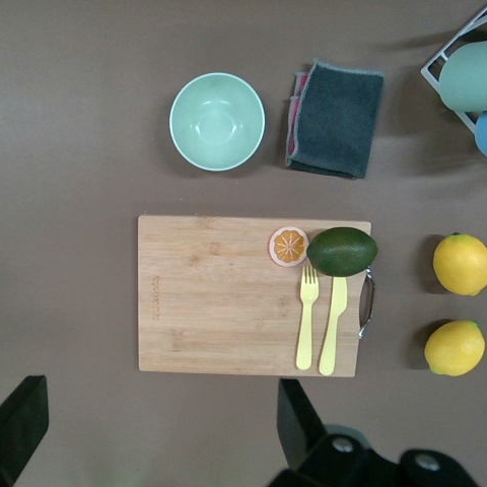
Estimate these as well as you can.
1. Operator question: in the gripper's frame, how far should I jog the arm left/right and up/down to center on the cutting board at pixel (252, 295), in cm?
Right by 10 cm, down by 6 cm
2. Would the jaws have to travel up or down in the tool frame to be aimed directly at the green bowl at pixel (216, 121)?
Up
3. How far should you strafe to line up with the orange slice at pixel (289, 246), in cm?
Right by 15 cm
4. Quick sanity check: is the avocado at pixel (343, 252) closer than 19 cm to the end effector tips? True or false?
False
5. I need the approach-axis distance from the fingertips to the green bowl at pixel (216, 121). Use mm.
394 mm
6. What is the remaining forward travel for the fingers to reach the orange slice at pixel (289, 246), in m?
0.39 m
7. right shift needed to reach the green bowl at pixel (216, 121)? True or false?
True
